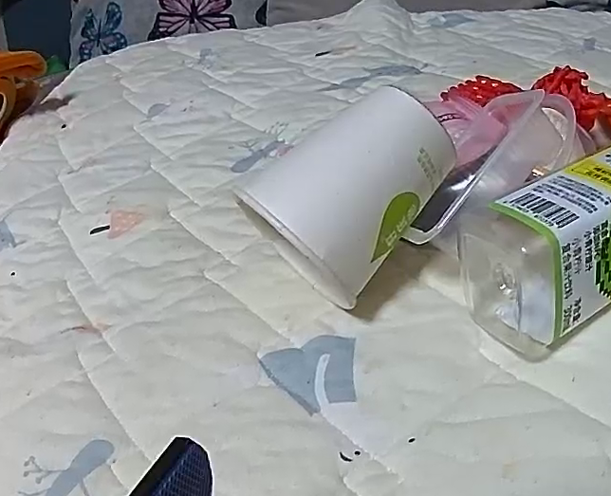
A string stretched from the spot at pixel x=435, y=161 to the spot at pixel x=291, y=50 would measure 342 millimeters.
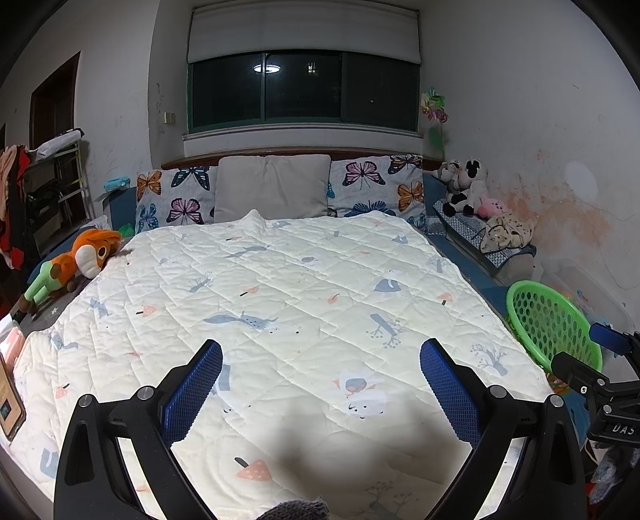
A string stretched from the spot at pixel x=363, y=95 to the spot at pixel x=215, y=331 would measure 2182 millimeters.
